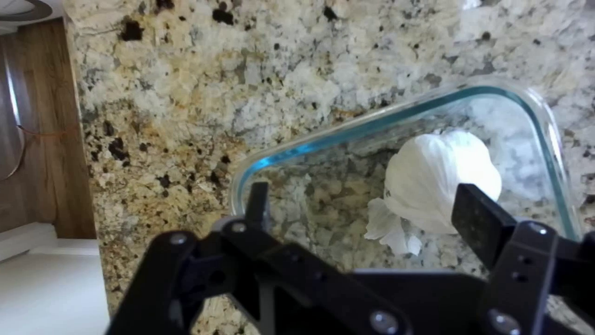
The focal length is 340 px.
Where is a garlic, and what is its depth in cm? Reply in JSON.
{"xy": [439, 161], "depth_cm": 18.2}
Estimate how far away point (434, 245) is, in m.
0.229
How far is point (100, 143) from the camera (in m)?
0.290
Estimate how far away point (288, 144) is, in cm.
24.1
